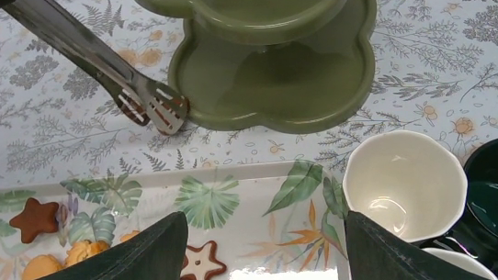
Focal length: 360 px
Horizontally, the gripper falls on this side of the brown star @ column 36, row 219 in the photo: right
Moving the brown star over to the white mug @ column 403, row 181 requires a horizontal shift in the frame to the right.
